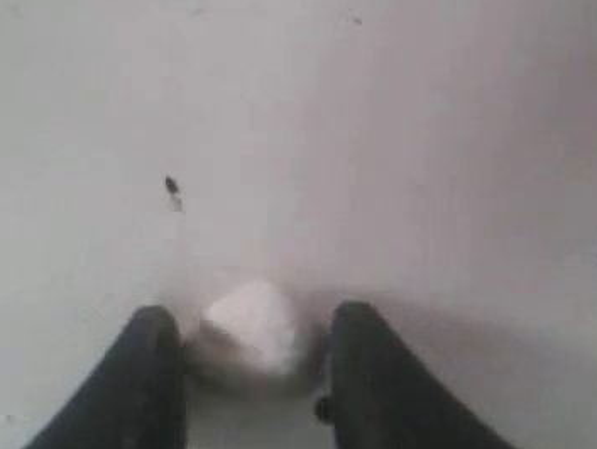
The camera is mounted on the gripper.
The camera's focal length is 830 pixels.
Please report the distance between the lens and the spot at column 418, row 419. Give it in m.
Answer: 0.088m
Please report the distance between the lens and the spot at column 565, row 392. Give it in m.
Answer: 0.142m
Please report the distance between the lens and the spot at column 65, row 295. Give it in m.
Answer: 0.122m
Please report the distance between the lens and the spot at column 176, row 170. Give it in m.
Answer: 0.123m
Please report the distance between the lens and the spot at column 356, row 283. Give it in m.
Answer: 0.131m
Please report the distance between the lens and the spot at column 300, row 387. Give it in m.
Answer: 0.131m
